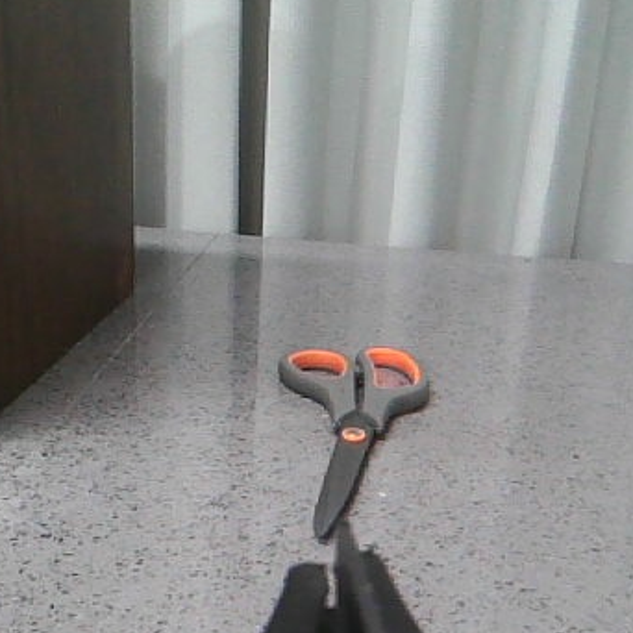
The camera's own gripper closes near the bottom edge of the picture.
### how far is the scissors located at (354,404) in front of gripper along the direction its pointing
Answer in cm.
30.3 cm or so.

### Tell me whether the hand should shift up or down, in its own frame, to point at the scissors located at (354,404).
Move down.

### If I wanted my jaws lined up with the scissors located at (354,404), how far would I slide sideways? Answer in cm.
Probably 0.9 cm right.

